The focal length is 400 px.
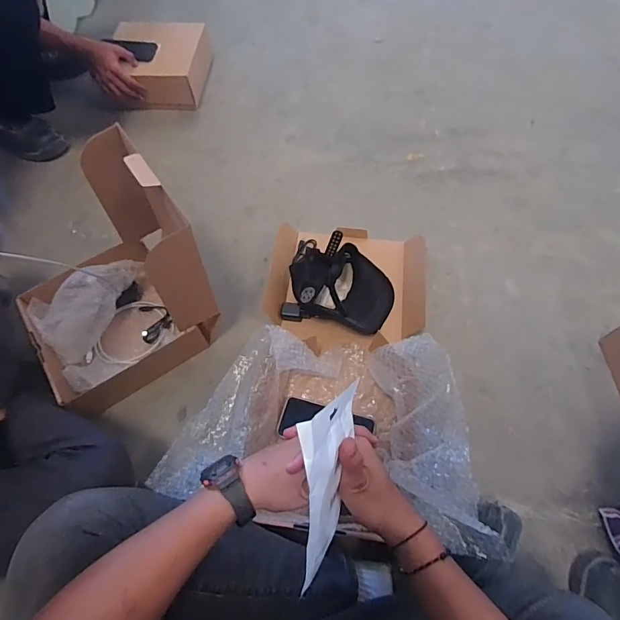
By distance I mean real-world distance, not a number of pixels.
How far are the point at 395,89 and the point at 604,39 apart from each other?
697 millimetres

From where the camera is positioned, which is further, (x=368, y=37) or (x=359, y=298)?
(x=368, y=37)

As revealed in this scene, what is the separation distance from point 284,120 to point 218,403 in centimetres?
82.7

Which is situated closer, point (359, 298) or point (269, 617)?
point (269, 617)

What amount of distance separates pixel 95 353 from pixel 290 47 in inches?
42.47

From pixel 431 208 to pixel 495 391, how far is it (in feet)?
1.485

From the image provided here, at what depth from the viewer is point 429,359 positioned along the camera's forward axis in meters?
0.625

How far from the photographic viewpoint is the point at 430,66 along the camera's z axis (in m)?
1.209

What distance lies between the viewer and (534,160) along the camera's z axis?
1.021 m

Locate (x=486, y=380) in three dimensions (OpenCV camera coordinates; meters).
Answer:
(0.339, 0.136, 0.771)

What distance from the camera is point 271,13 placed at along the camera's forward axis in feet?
4.394

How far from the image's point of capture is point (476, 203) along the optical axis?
3.168 feet

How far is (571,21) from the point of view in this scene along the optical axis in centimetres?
128.8

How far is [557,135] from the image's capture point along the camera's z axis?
3.557 feet

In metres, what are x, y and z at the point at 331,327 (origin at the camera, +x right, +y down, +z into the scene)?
(0.044, 0.037, 0.844)

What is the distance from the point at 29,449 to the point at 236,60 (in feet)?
3.920

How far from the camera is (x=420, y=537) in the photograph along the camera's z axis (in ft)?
1.391

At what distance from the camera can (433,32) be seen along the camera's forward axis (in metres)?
1.276

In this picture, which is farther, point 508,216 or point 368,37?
point 368,37

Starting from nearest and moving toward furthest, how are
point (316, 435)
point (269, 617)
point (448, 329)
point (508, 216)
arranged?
1. point (316, 435)
2. point (269, 617)
3. point (448, 329)
4. point (508, 216)

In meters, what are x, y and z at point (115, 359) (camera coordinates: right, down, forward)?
(-0.389, 0.099, 0.805)

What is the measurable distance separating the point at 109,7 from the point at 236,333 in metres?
1.370

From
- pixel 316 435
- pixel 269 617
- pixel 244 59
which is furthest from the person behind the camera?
pixel 244 59
